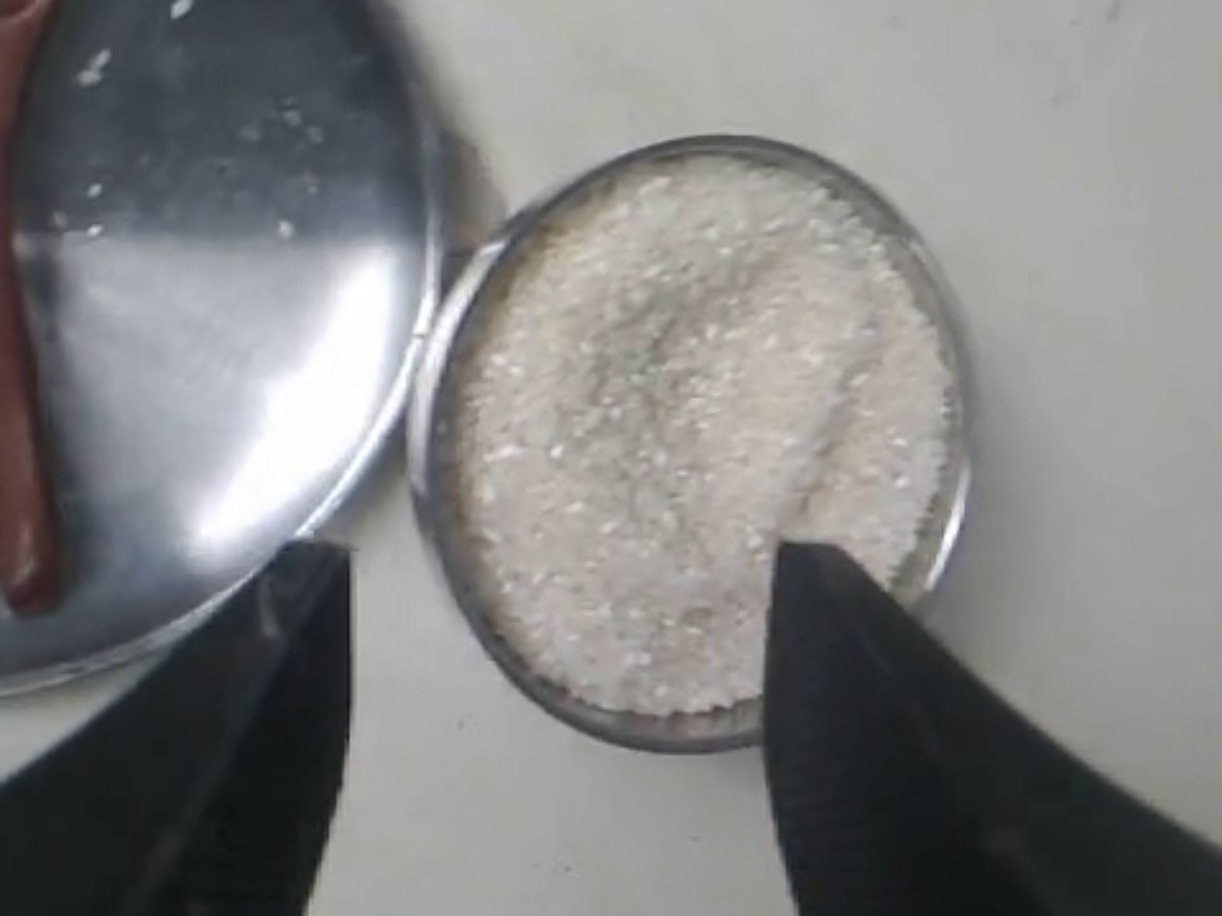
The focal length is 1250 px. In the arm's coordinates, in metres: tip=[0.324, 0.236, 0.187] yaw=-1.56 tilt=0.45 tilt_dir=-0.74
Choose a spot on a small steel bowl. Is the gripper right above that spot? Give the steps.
Small steel bowl: pixel (723, 728)
Spot straight below the gripper: (303, 395)
Error right in the image ≈ 0.088 m
Error up in the image ≈ -0.072 m
Image right, in the arm's axes = (cos(yaw), sin(yaw)) = (cos(-1.56), sin(-1.56)) = (0.011, -1.000)
Image up, in the arm's axes = (-sin(yaw), cos(yaw)) = (1.000, 0.011)
Move = error right × image right + error up × image up = 0.088 × (0.011, -1.000) + (-0.072) × (1.000, 0.011) = (-0.071, -0.089) m
New position = tip + move = (0.324, 0.236) + (-0.071, -0.089) = (0.253, 0.147) m
Distance to move = √((-0.071)² + (-0.089)²) = 0.114 m
Lined up (within 0.02 m)? 0.114 ≥ 0.02, so no
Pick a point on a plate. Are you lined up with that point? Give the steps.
Plate: pixel (230, 154)
Spot straight below the gripper: (303, 395)
Error right in the image ≈ -0.017 m
Error up in the image ≈ 0.058 m
Image right, in the arm's axes = (cos(yaw), sin(yaw)) = (cos(-1.56), sin(-1.56)) = (0.011, -1.000)
Image up, in the arm's axes = (-sin(yaw), cos(yaw)) = (1.000, 0.011)
Move = error right × image right + error up × image up = -0.017 × (0.011, -1.000) + 0.058 × (1.000, 0.011) = (0.058, 0.018) m
New position = tip + move = (0.324, 0.236) + (0.058, 0.018) = (0.382, 0.254) m
Distance to move = √(0.058² + 0.018²) = 0.061 m
Lined up (within 0.02 m)? 0.061 ≥ 0.02, so no
